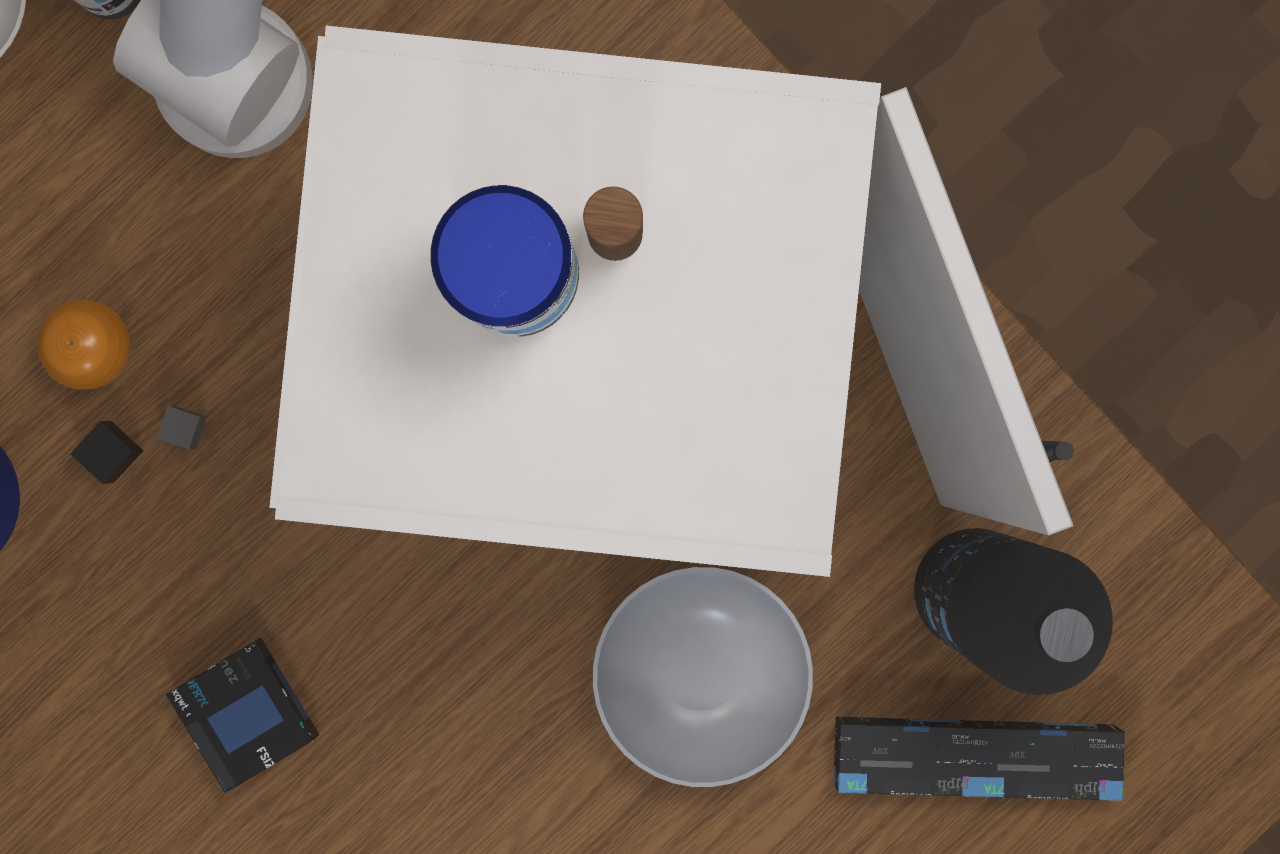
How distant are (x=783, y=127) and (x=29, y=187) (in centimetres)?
64.0

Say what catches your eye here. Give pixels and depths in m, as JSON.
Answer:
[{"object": "bottle", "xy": [1015, 609], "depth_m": 1.188}, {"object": "bowl", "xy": [702, 677], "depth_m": 1.455}]

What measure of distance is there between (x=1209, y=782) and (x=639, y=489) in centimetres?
60.3

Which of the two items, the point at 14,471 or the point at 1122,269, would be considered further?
the point at 1122,269

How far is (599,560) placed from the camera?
1459mm

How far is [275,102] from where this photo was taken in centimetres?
142.3

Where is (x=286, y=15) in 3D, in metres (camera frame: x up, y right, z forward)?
(0.293, -0.252, 1.457)

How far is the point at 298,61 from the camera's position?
4.667 feet

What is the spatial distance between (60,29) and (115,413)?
276mm

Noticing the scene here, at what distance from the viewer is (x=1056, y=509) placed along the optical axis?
107.2 centimetres

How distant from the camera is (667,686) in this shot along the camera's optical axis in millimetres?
1455

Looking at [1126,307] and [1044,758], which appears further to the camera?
[1126,307]

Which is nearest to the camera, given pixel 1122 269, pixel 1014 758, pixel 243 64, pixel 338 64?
pixel 338 64

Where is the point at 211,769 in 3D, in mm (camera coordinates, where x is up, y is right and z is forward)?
(-240, -300, 1431)

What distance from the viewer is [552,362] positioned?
3.516ft

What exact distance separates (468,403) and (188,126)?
0.46m

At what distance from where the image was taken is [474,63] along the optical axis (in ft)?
3.52

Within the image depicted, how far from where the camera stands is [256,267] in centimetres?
145.8
